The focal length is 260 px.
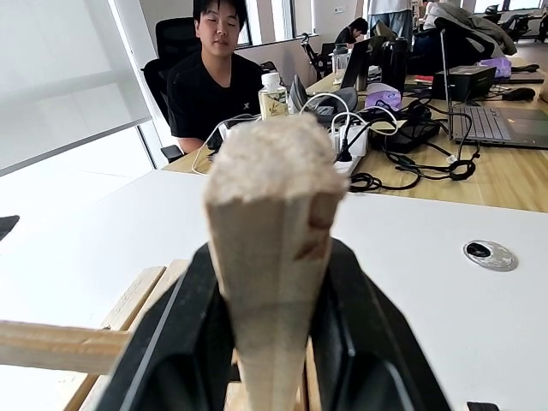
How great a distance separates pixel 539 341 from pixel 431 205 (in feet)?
0.806

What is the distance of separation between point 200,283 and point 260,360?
0.123 feet

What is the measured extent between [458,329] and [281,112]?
1.761 feet

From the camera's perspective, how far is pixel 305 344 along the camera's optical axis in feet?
0.254

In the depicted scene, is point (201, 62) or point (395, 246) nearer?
point (395, 246)

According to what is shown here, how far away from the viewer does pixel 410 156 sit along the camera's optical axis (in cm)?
63.3

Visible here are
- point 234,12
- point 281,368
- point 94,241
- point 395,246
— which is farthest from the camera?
point 234,12

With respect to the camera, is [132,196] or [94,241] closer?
[94,241]

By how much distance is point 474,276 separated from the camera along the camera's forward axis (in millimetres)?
315

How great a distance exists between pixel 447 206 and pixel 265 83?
17.78 inches

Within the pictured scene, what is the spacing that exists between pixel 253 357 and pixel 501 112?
1.065 m

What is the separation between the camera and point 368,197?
19.18 inches

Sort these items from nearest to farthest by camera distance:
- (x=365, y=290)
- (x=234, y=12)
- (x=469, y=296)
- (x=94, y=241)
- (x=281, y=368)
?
(x=365, y=290) → (x=281, y=368) → (x=469, y=296) → (x=94, y=241) → (x=234, y=12)

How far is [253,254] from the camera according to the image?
5.9 cm

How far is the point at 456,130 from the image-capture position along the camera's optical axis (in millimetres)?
701

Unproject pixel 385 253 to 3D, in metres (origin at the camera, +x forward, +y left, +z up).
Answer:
(0.365, -0.157, -0.046)

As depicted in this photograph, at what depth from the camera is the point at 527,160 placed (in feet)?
1.795

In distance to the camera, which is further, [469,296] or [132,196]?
[132,196]

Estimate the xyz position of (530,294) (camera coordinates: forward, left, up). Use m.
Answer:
(0.287, -0.287, -0.082)

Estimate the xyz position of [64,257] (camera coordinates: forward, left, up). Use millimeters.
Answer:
(448, 360, -64)

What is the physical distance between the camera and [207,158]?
0.768m

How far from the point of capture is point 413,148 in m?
0.663

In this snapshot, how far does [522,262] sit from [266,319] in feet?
1.328
